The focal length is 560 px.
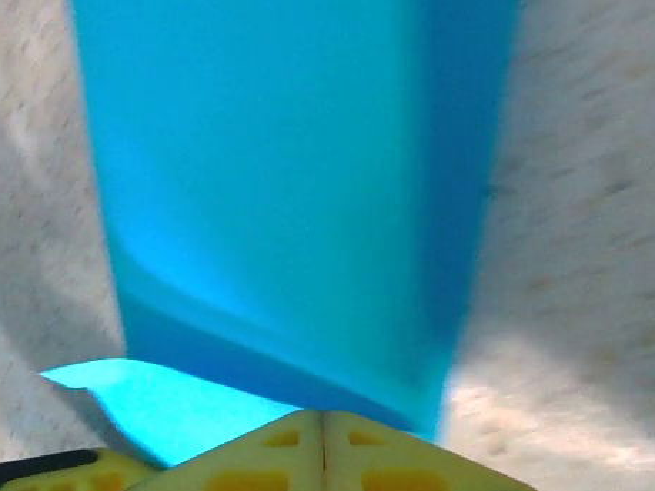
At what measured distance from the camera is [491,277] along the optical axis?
0.111 meters

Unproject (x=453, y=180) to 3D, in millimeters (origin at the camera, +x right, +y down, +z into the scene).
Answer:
(25, -13, 109)

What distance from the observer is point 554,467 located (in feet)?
0.367

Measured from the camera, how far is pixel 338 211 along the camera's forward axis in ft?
0.409

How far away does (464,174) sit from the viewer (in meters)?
0.108

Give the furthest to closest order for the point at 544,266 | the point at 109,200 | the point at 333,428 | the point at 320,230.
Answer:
the point at 109,200, the point at 320,230, the point at 544,266, the point at 333,428

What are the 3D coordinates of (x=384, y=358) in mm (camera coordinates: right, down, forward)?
(13, 25, 126)

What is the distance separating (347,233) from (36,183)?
13.5cm

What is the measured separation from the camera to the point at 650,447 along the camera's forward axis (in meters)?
0.101

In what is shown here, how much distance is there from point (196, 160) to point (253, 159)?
21mm

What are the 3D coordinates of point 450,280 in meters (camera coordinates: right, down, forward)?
(0.025, 0.007, 0.115)

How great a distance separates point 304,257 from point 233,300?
29 millimetres

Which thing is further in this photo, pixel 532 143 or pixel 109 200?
pixel 109 200

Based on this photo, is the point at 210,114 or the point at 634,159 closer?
the point at 634,159

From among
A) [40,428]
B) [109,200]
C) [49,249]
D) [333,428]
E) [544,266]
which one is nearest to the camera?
[333,428]

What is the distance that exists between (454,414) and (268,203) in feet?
0.211

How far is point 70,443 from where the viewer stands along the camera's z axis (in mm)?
224

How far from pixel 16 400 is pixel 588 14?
26.1 cm

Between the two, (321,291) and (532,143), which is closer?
(532,143)

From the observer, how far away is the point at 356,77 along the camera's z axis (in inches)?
4.51

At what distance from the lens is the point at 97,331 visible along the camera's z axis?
0.196 meters

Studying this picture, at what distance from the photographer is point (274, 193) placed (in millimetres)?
134

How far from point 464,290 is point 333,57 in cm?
5.5
